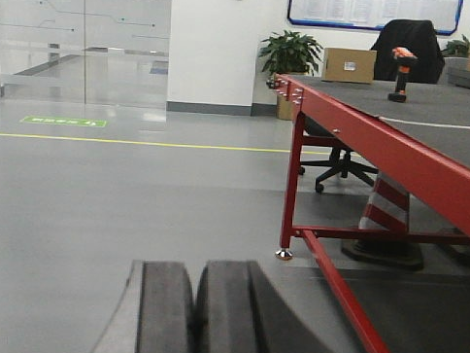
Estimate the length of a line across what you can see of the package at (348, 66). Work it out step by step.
Real size ≈ 14.3 cm
Edge pixels: (348, 81), (350, 50)
Size in the image = √((350 - 348)² + (81 - 50)²) = 31 px
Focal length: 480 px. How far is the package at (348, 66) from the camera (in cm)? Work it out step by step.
Depth = focal length · real size / size in the image = 480 · 14.3 / 31 = 221.4 cm
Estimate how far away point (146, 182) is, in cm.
304.9
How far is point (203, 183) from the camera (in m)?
3.105
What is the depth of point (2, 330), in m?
1.577
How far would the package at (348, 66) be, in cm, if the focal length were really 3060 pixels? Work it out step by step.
Depth = focal length · real size / size in the image = 3060 · 14.3 / 31 = 1411.5 cm
